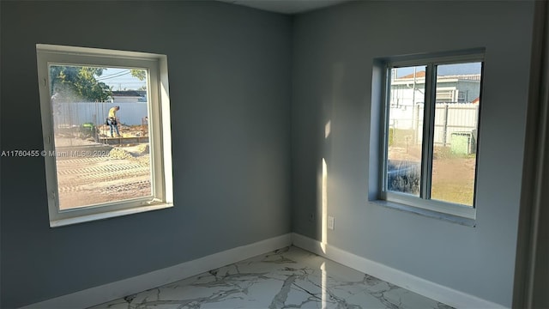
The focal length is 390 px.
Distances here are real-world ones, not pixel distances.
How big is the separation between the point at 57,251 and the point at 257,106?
2.03m

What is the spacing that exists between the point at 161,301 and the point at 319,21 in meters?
2.74

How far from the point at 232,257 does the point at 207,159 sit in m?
0.97

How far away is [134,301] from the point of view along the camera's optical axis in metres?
2.92

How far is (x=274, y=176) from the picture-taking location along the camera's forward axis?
3918 mm

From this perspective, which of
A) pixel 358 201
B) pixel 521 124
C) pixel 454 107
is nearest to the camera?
pixel 521 124

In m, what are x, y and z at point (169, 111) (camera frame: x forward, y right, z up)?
(3.13, -0.84, 0.35)

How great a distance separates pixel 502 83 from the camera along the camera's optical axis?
8.11 ft

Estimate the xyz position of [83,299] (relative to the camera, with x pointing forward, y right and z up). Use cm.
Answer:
(281, -137, -104)

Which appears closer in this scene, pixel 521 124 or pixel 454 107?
pixel 521 124

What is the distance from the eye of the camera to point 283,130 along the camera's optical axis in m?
3.94

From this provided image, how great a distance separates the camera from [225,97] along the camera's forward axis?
137 inches

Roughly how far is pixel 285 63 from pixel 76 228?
235 cm

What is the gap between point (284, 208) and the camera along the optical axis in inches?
159

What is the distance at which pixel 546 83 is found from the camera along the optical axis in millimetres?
524

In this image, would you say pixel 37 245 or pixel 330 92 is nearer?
pixel 37 245

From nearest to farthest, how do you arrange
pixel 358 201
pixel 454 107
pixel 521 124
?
pixel 521 124 → pixel 454 107 → pixel 358 201

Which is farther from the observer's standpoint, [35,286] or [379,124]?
[379,124]

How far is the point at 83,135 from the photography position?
2.88 metres

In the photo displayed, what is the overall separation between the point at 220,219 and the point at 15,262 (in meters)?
1.57

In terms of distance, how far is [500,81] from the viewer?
2.48 metres

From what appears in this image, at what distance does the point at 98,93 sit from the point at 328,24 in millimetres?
2034

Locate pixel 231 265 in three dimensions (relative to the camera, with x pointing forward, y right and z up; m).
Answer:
(3.59, -0.40, -1.02)
